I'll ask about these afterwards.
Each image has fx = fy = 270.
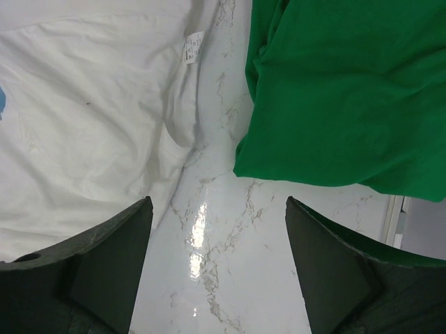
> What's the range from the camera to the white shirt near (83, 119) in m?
0.248
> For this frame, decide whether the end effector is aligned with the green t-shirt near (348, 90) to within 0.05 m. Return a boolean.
false
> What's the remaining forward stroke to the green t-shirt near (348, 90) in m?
0.113
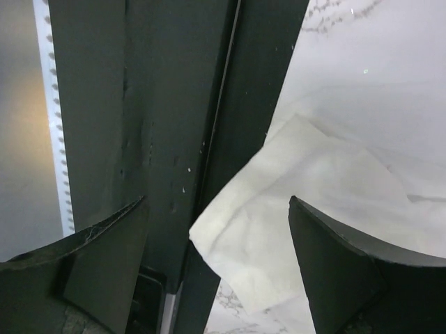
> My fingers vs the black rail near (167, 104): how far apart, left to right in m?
left: 0.033
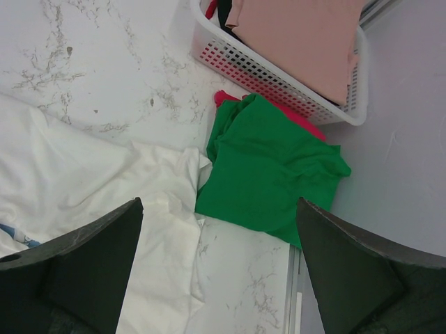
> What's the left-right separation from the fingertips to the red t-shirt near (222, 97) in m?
right: 0.005
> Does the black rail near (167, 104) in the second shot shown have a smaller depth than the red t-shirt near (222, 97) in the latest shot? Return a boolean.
true
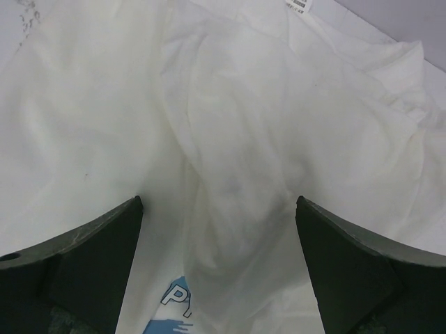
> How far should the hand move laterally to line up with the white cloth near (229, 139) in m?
right: 0.007
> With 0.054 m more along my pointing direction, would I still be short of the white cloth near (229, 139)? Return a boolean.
false
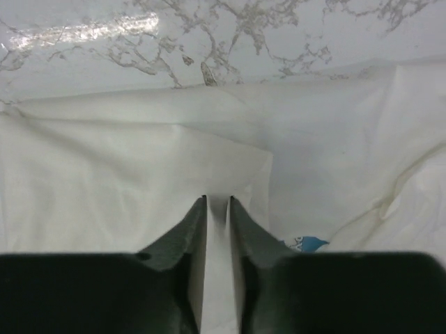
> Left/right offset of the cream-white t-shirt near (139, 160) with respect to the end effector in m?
left: 0.056
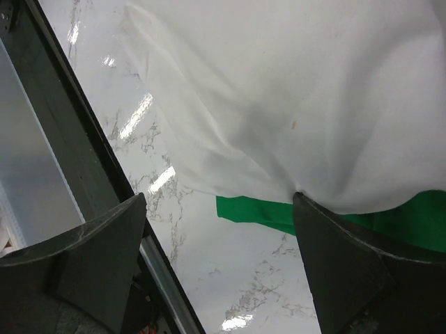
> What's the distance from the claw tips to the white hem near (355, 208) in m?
0.072
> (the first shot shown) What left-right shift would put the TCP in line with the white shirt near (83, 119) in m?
left: 0.124
